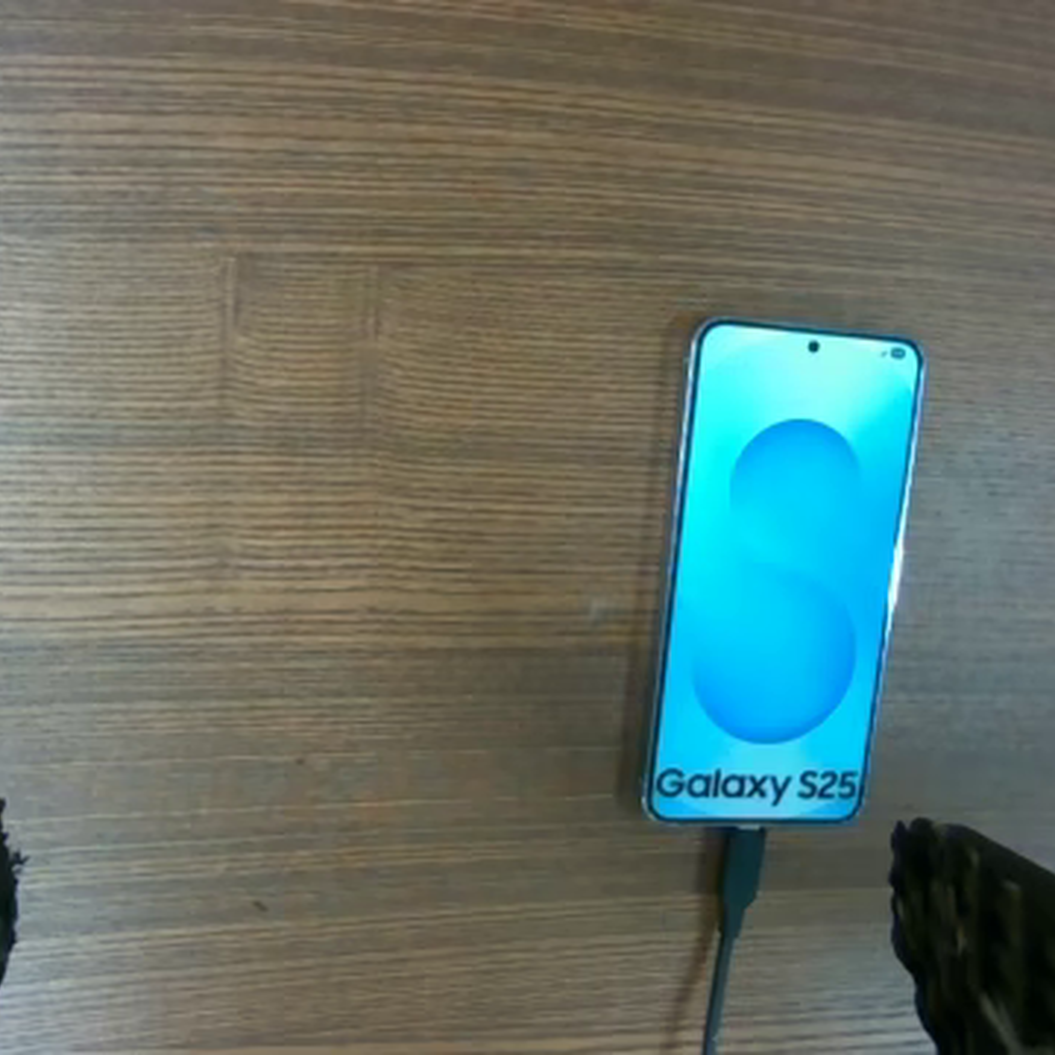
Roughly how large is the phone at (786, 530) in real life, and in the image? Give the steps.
Physical size ≈ 14.3 cm
Opposite edges: (750, 820), (812, 329)
Size in the image = √((812 − 750)² + (820 − 329)²) = 495 px
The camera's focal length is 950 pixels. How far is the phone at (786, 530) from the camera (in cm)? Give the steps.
Depth = focal length × physical size ÷ size in the image = 950 × 14.3 ÷ 495 = 27.4 cm
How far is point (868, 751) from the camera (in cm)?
29.5
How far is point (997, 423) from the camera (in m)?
0.288
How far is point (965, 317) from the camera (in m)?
0.281
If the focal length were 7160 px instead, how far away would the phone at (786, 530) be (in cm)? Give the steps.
Depth = focal length × physical size ÷ size in the image = 7160 × 14.3 ÷ 495 = 206.8 cm
